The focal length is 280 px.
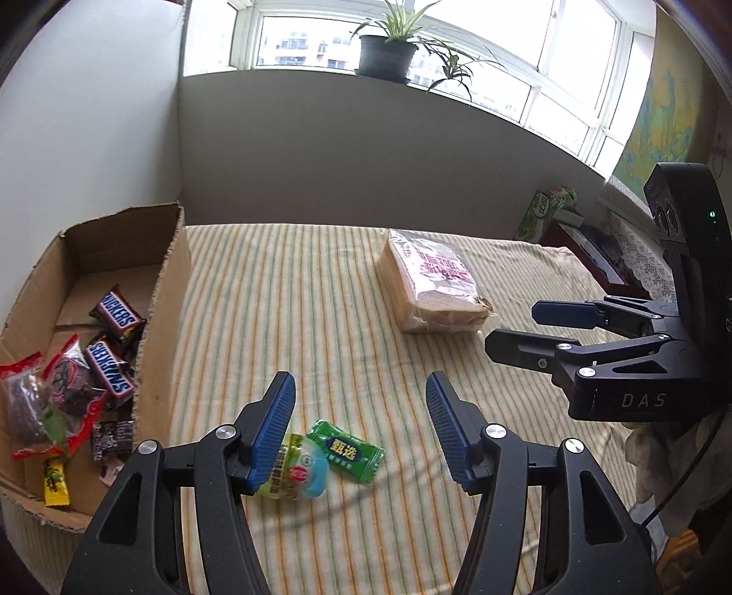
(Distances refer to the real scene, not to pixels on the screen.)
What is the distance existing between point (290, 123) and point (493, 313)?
597mm

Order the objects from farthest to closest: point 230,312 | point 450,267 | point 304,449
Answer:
point 450,267 → point 230,312 → point 304,449

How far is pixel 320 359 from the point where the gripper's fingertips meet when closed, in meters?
0.076

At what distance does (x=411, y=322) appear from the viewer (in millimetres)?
213

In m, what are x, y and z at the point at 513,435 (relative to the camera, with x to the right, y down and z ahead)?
(0.046, 0.039, 0.069)

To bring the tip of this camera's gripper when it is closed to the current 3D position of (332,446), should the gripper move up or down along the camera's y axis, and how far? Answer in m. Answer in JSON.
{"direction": "down", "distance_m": 0.049}

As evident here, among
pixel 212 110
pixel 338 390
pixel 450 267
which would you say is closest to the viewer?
pixel 338 390

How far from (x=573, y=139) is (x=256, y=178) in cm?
209.4

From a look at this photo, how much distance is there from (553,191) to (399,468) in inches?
39.21

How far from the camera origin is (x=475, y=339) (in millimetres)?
242

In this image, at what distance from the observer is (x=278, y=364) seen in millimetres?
191

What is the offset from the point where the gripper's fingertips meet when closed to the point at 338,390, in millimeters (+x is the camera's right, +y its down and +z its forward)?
(-15, 24, 56)

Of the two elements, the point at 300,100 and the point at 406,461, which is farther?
the point at 300,100

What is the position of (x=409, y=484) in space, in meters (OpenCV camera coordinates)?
(0.029, 0.110, 0.145)

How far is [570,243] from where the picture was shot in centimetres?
68.4

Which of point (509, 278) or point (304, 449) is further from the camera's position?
point (509, 278)

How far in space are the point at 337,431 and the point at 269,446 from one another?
8.9 centimetres

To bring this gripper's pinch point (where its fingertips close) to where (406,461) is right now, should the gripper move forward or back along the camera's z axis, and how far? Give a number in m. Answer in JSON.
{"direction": "forward", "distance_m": 0.025}

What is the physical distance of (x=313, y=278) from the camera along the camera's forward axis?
25.7cm

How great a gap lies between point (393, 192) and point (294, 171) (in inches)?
10.77

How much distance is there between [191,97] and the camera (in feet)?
1.412

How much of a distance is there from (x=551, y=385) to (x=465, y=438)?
211mm

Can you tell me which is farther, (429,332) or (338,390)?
(429,332)

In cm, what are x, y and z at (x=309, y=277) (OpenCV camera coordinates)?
(-4.7, -2.4, 25.7)

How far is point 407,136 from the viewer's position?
2.030 ft

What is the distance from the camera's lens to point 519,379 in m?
0.217

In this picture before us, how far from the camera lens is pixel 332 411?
0.174 metres
